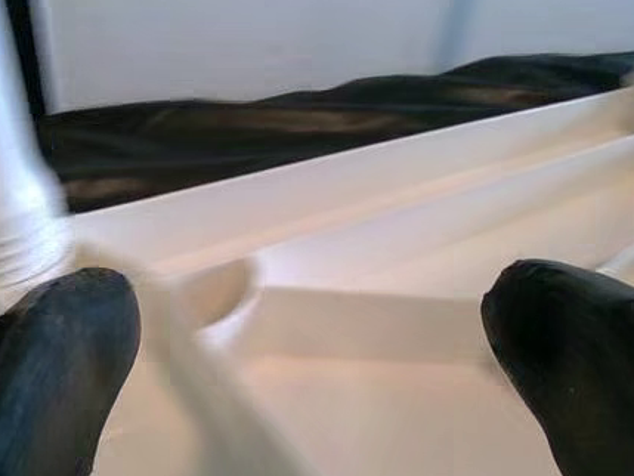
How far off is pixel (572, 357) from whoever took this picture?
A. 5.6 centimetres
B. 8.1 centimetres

B. 8.1 centimetres

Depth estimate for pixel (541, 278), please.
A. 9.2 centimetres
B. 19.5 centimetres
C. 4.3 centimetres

A. 9.2 centimetres

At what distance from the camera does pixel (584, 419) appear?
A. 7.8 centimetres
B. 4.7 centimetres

A. 7.8 centimetres

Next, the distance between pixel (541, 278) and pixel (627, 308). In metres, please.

0.018 metres

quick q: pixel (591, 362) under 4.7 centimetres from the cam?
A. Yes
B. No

B. No

